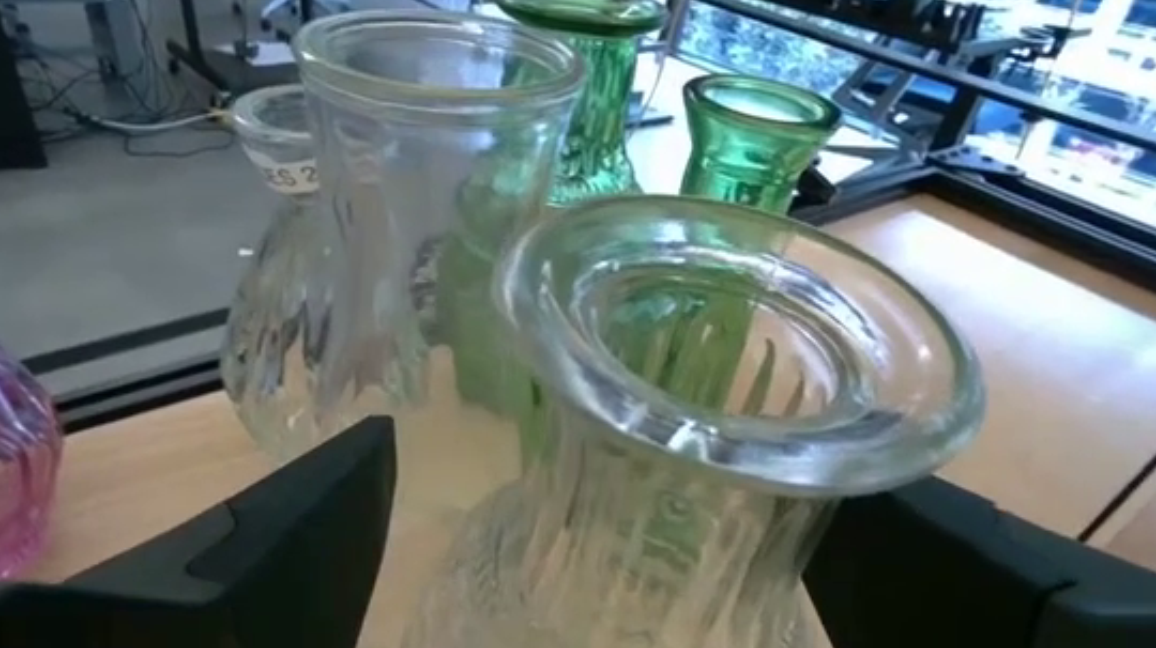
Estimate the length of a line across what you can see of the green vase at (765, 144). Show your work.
Physical size ≈ 2.8 cm
Opposite edges: (690, 130), (816, 155)
Size in pixels = √((816 - 690)² + (155 - 130)²) = 128 px
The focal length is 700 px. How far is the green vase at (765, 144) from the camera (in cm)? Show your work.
Distance = focal length · physical size / size in pixels = 700 · 2.8 / 128 = 15.3 cm
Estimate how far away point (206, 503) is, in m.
0.20
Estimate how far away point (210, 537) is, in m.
0.07
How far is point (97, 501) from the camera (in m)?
0.20
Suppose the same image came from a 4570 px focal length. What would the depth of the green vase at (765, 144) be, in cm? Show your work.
Distance = focal length · physical size / size in pixels = 4570 · 2.8 / 128 = 100.0 cm
